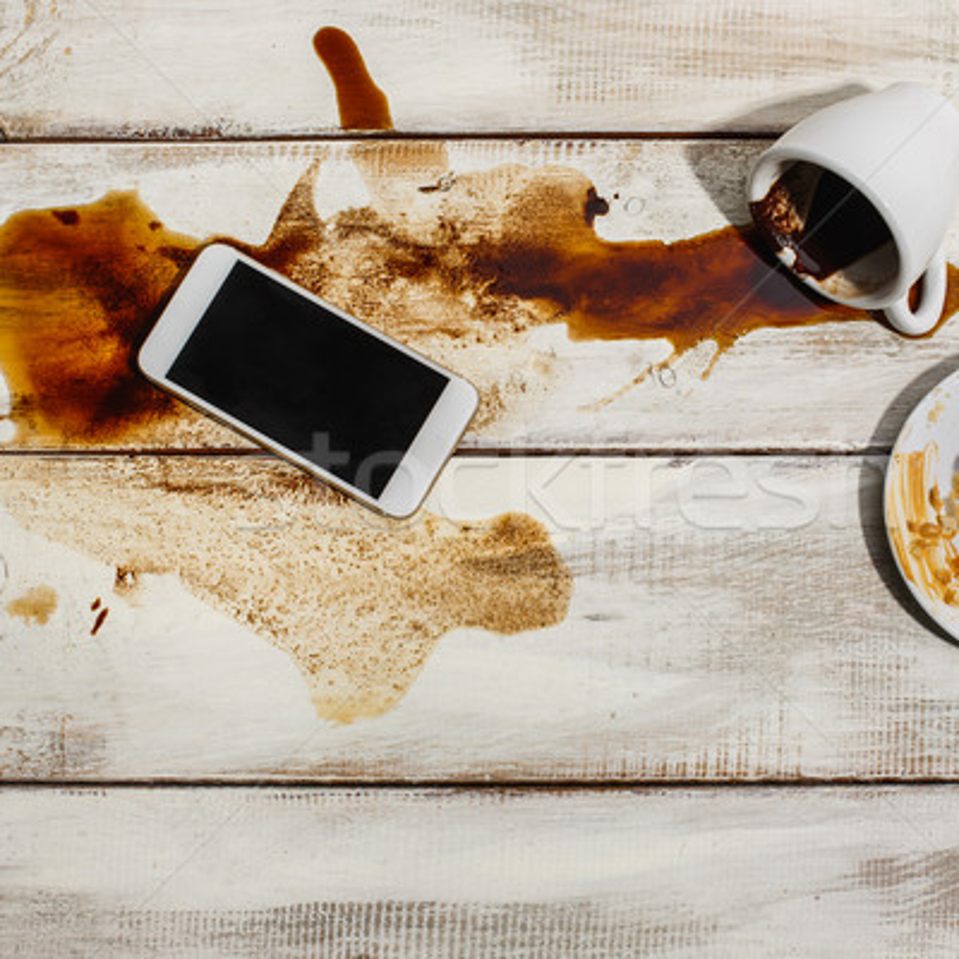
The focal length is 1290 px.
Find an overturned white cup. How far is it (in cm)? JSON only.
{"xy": [866, 200], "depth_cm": 53.7}
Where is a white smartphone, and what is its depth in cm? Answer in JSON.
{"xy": [308, 382], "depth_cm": 56.7}
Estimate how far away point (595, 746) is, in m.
0.577
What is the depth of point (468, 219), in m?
0.588
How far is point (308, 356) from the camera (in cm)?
56.7
